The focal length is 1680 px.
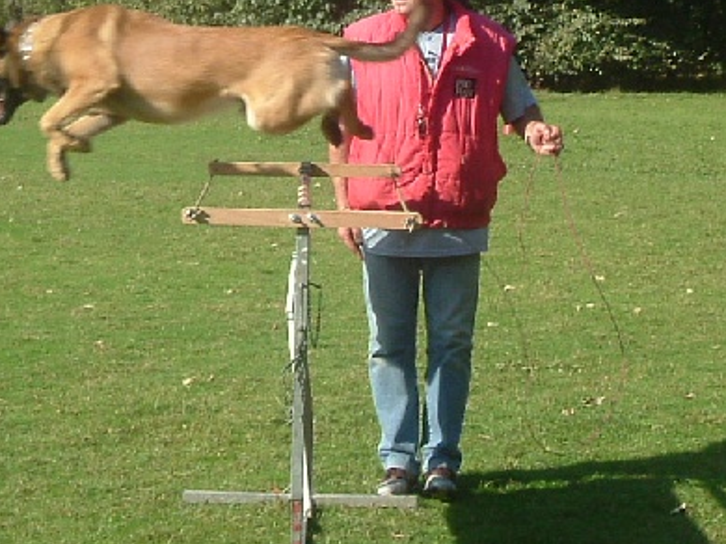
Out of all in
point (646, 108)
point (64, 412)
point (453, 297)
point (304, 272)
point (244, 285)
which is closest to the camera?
point (304, 272)

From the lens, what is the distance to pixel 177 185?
21.7 metres

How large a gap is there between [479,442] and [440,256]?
73.1 inches

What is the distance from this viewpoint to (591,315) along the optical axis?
1291 cm

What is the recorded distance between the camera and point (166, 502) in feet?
27.0

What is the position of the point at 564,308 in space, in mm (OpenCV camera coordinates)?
(1579, 281, 13247)

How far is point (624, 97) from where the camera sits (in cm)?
3849

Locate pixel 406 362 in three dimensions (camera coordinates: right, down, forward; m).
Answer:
(0.21, 0.43, 8.03)

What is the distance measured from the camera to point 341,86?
4.91 m

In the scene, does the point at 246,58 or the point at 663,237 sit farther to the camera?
the point at 663,237

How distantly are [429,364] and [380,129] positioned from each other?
1.11 m

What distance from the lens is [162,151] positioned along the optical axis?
25.9 meters

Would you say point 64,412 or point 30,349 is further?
point 30,349

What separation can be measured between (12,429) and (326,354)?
2.77m

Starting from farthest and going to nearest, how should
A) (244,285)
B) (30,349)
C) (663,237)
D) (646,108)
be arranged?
(646,108) > (663,237) > (244,285) > (30,349)

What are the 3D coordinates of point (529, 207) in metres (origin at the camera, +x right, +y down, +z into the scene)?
(1.90, -0.74, 19.28)

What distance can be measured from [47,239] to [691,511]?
1017 centimetres

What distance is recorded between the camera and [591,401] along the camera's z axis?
33.6ft

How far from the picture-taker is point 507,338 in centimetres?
1215

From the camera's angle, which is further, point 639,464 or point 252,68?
point 639,464

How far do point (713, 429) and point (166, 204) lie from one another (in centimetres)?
1119

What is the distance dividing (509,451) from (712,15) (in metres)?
34.0

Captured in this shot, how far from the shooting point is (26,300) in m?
13.5
